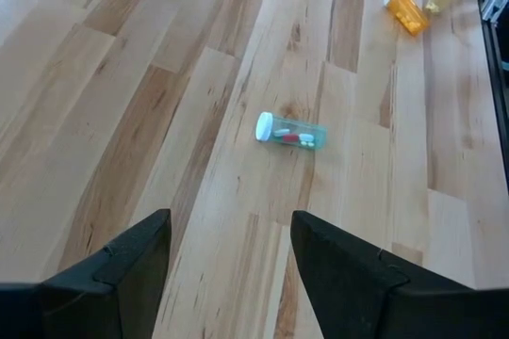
Scanning the photo bottom row first and moving up, which gets encountered earlier, the yellow bottle located at column 411, row 24 or the white cap located at column 265, row 121?
The white cap.

Viewing this photo the right way up, on which side of the yellow bottle located at column 411, row 24 does the white cap located at column 265, row 121 appear: right or left?
Left.

Listing the white cap located at column 265, row 121 and the yellow bottle located at column 411, row 24 by position from left to right, someone accidentally reversed the order. Which ended up first, the white cap located at column 265, row 121 or the yellow bottle located at column 411, row 24?
The yellow bottle.

